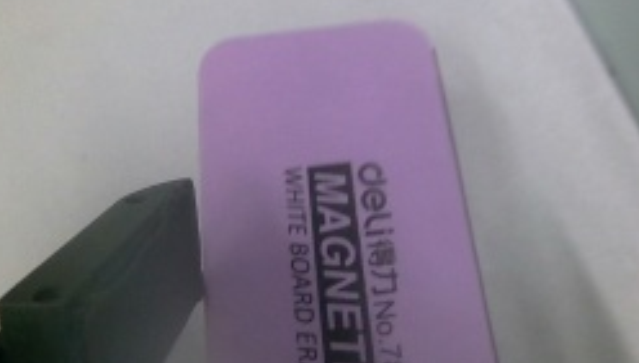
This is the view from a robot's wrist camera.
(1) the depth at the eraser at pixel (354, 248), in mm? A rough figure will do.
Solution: roughly 103 mm
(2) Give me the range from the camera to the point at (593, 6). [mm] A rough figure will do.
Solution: roughly 142 mm
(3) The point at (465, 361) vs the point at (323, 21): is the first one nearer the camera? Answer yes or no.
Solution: yes
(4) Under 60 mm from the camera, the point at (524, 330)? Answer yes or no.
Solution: no
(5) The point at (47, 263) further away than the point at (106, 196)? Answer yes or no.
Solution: no
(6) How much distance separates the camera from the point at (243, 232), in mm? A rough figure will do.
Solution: roughly 101 mm
